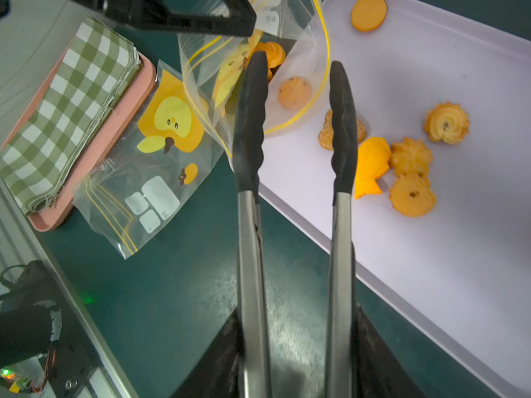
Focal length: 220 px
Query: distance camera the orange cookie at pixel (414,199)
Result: Approx. 22.2 cm
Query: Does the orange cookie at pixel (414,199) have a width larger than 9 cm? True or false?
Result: False
